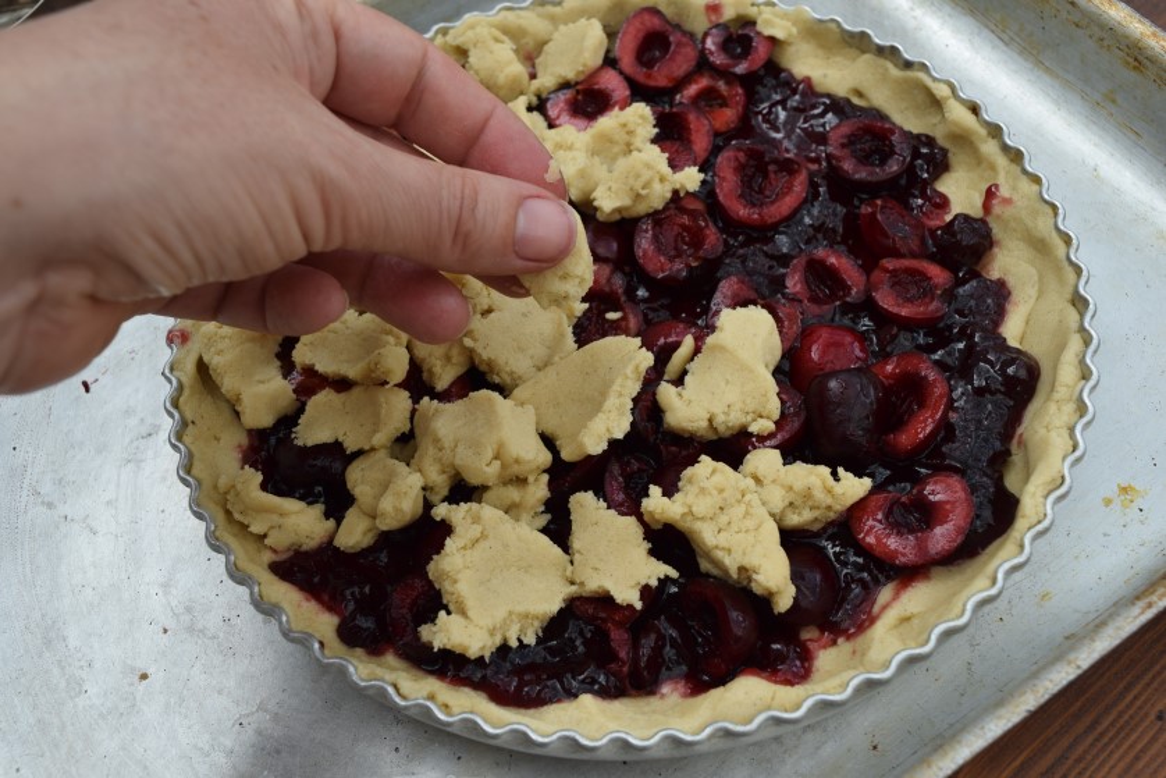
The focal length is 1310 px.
[INFO] nearer the camera, the crumb topping piece @ (612,162) or the halved cherry @ (914,521): The halved cherry.
[INFO] size winner the crumb topping piece @ (612,162) or the halved cherry @ (914,521): The crumb topping piece.
[INFO] the crumb topping piece @ (612,162) measured width: 30mm.
[INFO] line length the crumb topping piece @ (612,162) to the halved cherry @ (914,521): 125mm.
